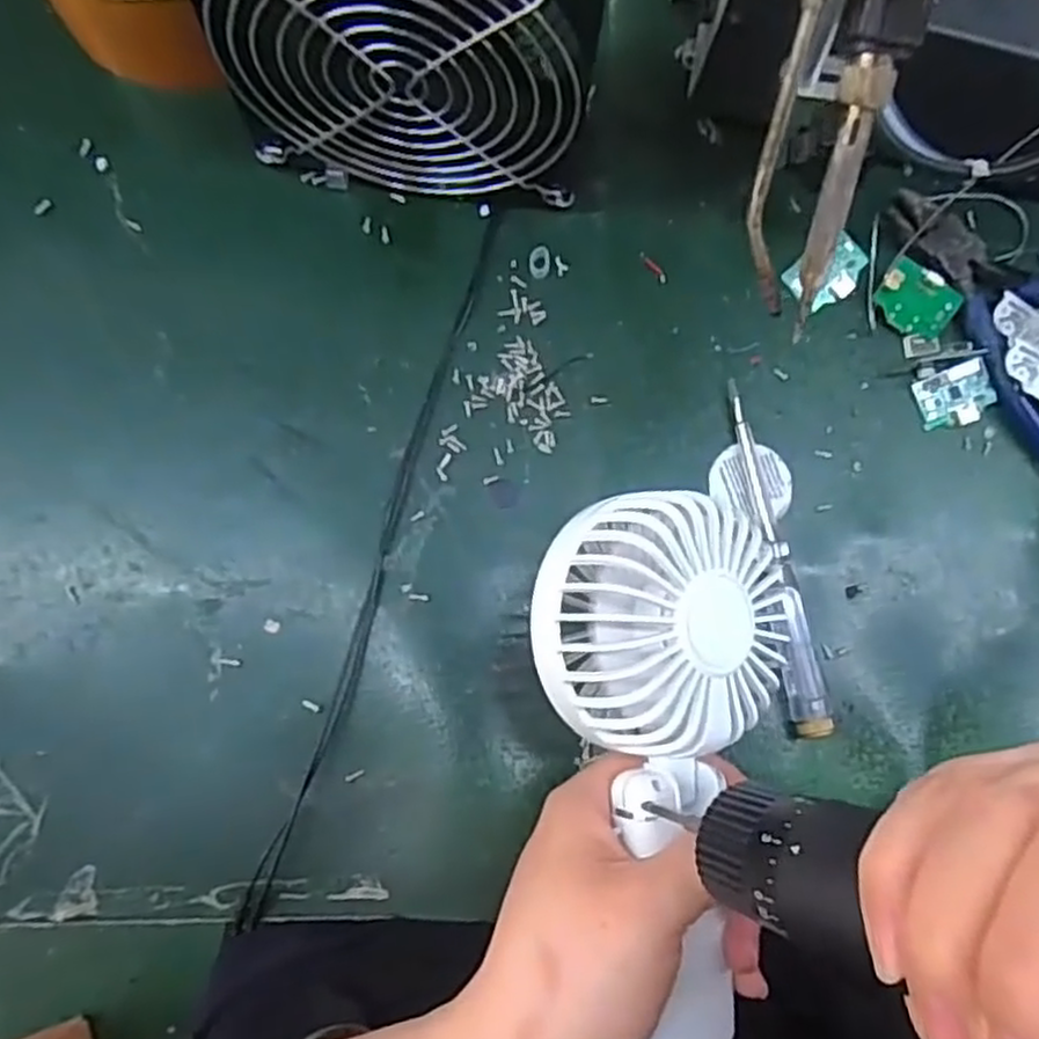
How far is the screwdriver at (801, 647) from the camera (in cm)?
32.3
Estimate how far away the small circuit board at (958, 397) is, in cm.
33.8
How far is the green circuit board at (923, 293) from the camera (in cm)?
33.3
